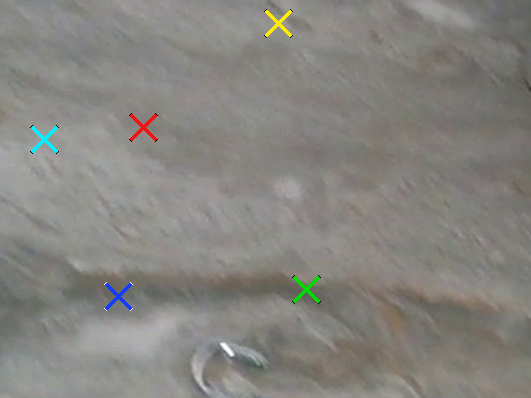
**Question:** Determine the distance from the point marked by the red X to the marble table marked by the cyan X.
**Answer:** 3.9 cm

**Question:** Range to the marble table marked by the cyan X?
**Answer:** 29.4 cm

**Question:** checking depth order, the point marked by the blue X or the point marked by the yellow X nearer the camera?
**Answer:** the point marked by the blue X

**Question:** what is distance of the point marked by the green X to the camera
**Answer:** 27.0 cm

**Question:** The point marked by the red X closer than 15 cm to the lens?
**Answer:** no

